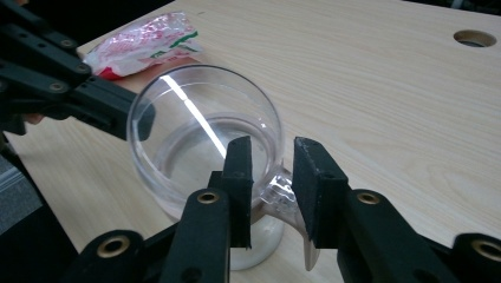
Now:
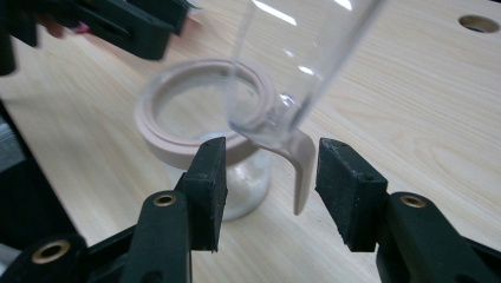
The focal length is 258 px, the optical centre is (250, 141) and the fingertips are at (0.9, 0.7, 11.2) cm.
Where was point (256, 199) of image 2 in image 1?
[272, 247]
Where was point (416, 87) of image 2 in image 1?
[421, 111]
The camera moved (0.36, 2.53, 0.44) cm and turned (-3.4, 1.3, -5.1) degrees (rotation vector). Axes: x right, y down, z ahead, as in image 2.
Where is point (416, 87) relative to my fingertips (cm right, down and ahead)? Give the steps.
Same point in image 1: (421, 111)
Lens distortion: small
Corrected for the turn = (421, 111) rotated by (3.4, -1.3, 5.1) degrees = (416, 111)
Disparity in y = 111 − 87 = 24 px
Pixels from centre = 111 − 141 = -30 px
Depth = (focal length × move down − pixels from centre × move ahead) ÷ disparity = (258 × 2.53 − (-30) × 0.44) ÷ 24 = (652.74 − (-13.2)) ÷ 24 = 665.94 ÷ 24 = 27.7 cm
Right of the camera ≈ 18.0 cm
Down from the camera ≈ -5.8 cm
From the fingertips = (right, down, depth) − fingertips = (18.0, -5.8, 27.7) − (0.9, 0.7, 11.2) = (17.1, -6.5, 16.5) cm
Between the fingers? no
